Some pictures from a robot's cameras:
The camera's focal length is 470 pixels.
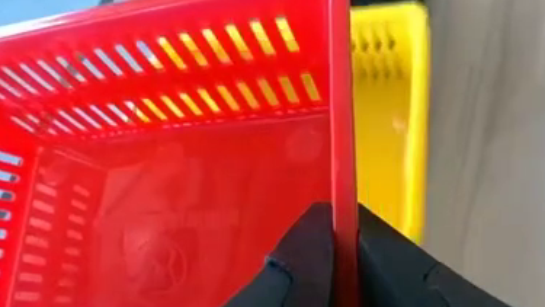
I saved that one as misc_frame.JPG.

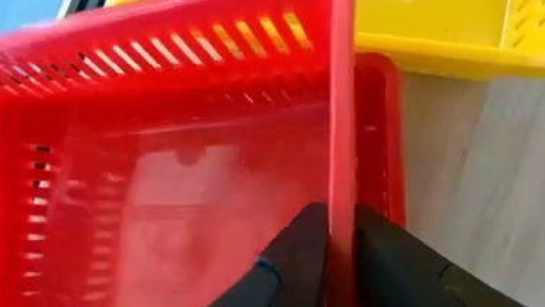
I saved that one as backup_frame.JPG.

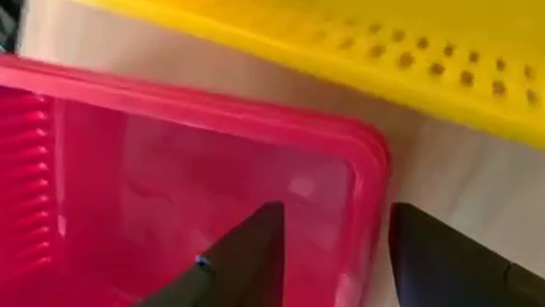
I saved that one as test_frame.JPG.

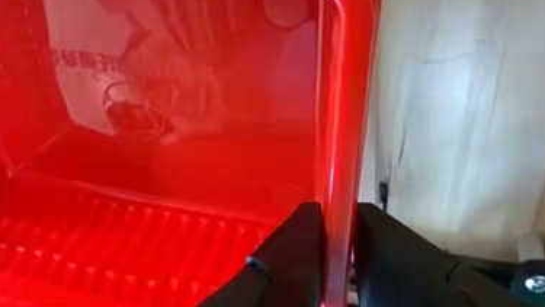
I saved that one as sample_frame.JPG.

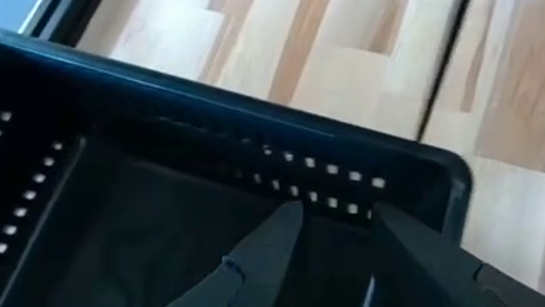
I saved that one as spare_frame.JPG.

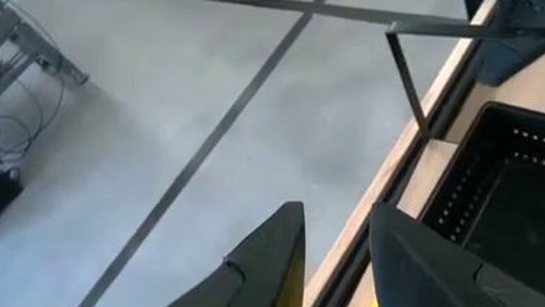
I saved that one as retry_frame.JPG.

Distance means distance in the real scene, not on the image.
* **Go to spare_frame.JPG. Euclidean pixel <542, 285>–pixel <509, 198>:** 40 mm
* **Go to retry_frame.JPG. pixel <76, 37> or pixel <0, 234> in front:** Pixel <0, 234>
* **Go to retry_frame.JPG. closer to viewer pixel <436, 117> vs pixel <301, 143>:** Pixel <436, 117>
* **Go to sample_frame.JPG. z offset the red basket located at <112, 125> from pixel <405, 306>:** 129 mm
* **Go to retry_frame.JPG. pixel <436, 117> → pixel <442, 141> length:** 36 mm
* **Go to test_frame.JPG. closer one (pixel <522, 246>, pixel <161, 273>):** Pixel <522, 246>
